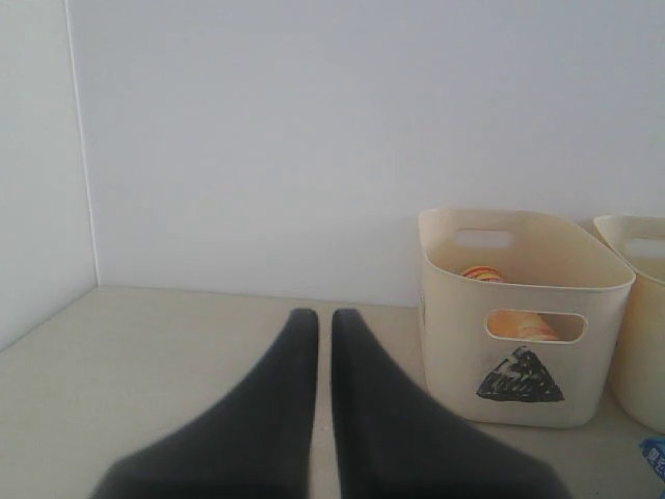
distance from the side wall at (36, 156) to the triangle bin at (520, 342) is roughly 596 mm
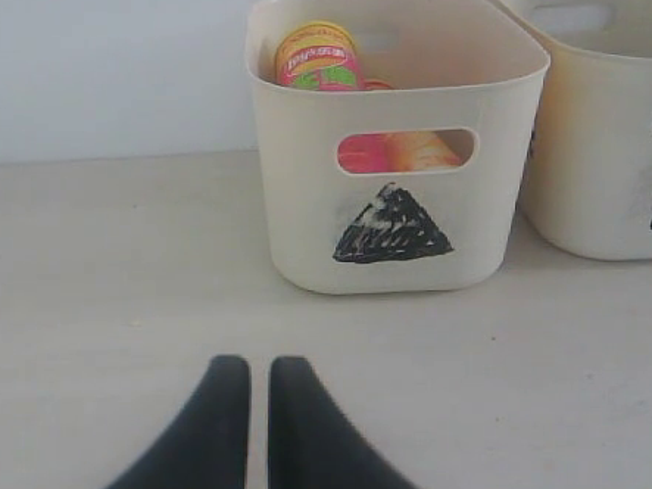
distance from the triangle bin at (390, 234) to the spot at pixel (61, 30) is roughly 355 mm
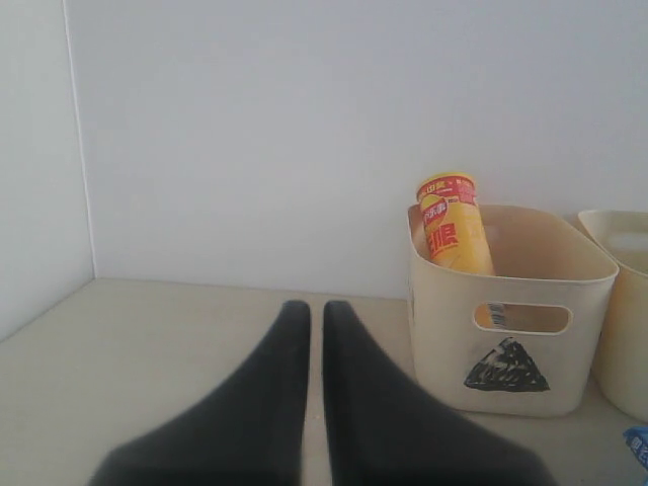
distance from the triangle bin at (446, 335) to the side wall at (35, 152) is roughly 550 mm
